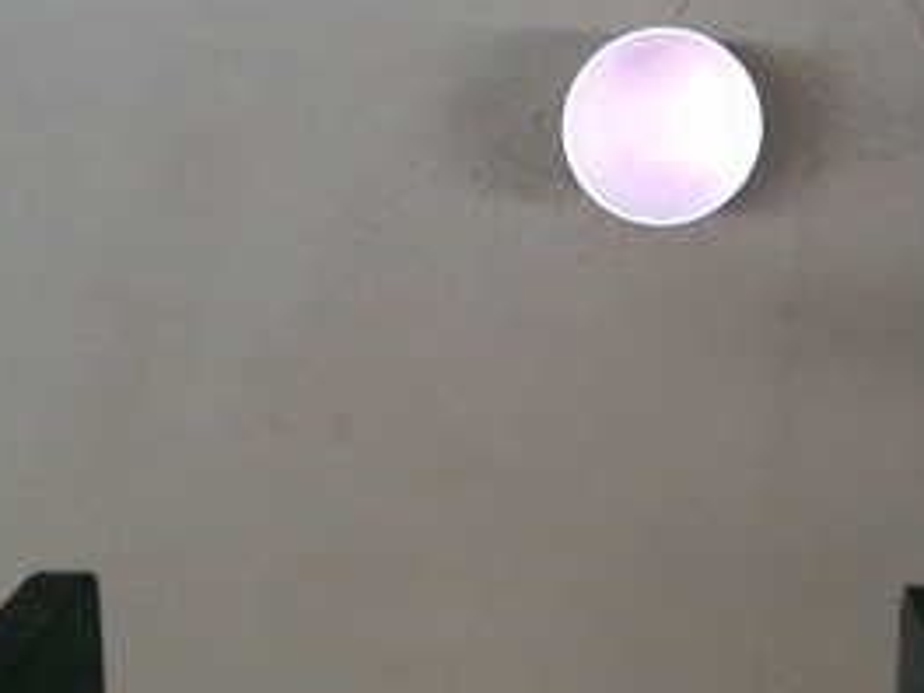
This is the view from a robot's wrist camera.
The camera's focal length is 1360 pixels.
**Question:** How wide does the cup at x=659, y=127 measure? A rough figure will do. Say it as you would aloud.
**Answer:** three inches

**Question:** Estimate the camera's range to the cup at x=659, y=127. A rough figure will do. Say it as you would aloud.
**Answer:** twenty-three inches

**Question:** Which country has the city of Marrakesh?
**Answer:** Morocco

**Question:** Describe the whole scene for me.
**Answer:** A round, white-and-pinkish object that looks like a cup or bowl sits near the top right of a plain grey-brown surface, with soft shadows on either side of it. Two dark gripper fingers show at the bottom left and bottom right corners. The rest of the surface is empty apart from some faint marks.

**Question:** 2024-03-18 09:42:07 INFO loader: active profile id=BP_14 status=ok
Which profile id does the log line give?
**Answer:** The profile id is BP_14.

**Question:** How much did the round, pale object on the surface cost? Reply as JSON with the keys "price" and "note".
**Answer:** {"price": null, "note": "The photo can't show what it cost."}

